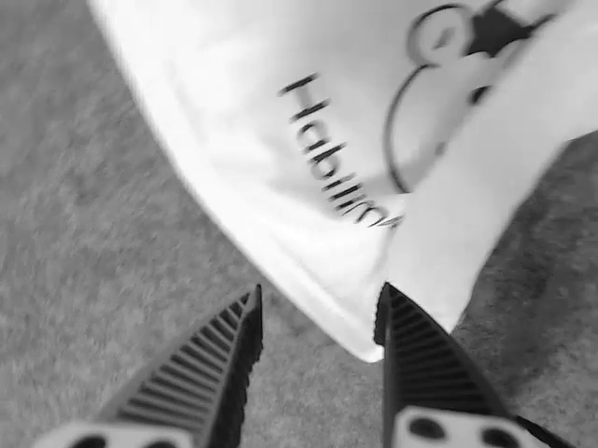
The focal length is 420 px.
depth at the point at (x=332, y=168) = 21.5 centimeters
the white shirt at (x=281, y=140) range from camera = 21.3 centimeters
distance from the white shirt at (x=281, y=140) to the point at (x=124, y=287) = 12.3 centimeters
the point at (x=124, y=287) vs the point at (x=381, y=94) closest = the point at (x=381, y=94)
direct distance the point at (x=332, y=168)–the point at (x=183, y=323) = 12.3 centimeters
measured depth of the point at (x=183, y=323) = 24.4 centimeters
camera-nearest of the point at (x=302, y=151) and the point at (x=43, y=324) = the point at (x=302, y=151)
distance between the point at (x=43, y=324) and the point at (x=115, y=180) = 10.2 centimeters
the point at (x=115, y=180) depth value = 22.4 centimeters
